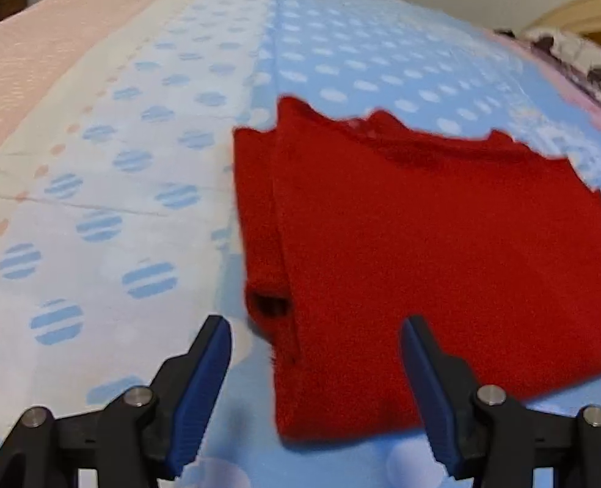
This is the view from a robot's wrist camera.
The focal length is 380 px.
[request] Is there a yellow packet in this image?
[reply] no
